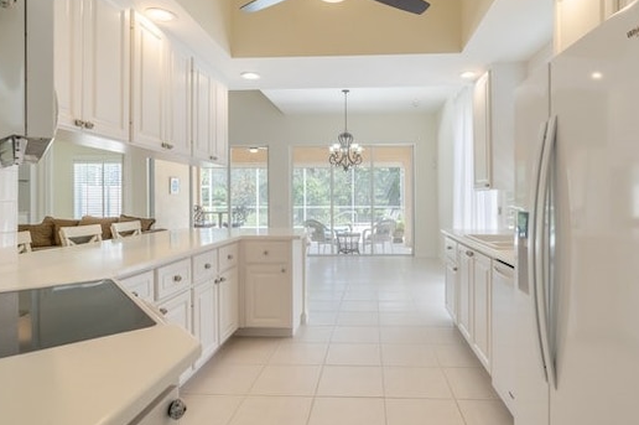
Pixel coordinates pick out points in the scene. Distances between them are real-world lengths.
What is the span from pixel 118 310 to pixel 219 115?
10.3 ft

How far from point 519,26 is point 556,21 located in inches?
20.0

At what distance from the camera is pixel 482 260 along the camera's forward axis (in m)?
2.40

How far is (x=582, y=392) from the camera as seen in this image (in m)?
1.04

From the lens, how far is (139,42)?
251 cm

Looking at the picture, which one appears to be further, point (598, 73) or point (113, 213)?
point (113, 213)

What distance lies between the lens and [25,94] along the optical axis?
1050 millimetres

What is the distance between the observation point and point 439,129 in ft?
25.7

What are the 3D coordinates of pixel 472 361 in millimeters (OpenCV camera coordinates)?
(1166, 1127, 2851)

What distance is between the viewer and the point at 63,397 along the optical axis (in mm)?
594

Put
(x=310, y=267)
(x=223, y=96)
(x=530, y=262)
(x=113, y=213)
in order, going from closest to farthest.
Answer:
(x=530, y=262), (x=223, y=96), (x=113, y=213), (x=310, y=267)

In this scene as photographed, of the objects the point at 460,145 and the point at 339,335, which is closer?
the point at 339,335

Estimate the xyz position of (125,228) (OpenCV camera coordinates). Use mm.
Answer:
(-1758, 144, 3574)

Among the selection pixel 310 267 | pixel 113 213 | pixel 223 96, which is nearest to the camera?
pixel 223 96

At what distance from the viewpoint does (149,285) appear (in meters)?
1.99

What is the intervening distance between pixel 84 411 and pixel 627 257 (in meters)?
1.10

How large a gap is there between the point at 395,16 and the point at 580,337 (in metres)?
2.79

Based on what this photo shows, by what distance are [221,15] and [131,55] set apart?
0.93m

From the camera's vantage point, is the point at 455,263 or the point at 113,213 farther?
the point at 113,213

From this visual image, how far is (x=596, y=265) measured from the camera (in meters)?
0.96

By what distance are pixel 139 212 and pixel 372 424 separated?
400 centimetres

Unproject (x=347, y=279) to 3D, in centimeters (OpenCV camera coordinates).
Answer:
(45, 104, 597)

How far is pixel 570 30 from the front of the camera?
198 cm
